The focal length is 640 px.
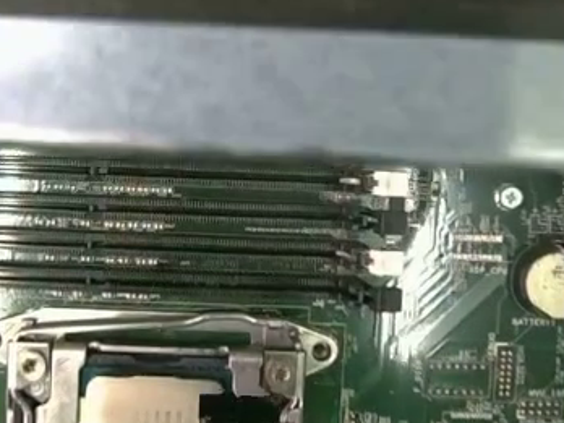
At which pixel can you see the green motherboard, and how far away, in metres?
(475, 412), 0.203 metres

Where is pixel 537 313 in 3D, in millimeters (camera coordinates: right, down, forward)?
(74, 30, 201)

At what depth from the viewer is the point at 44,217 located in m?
0.177

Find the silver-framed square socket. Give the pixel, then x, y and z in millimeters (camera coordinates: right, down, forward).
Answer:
(29, 405), at (-72, 55, 177)

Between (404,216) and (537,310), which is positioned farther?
(537,310)

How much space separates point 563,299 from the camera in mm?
197

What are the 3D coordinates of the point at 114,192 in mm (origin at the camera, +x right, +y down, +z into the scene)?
(-48, -5, 178)

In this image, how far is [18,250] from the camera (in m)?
0.176

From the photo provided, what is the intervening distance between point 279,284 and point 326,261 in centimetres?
1.5

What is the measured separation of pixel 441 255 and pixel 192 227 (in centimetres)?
7.4

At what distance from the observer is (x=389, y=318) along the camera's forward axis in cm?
19.6

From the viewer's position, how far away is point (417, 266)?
19.6 centimetres

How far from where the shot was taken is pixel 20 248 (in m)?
0.176

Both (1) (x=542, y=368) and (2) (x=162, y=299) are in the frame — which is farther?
(1) (x=542, y=368)

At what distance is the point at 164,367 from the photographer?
0.181m

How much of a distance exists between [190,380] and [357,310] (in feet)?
0.173

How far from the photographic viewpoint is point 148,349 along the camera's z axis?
18.2 centimetres
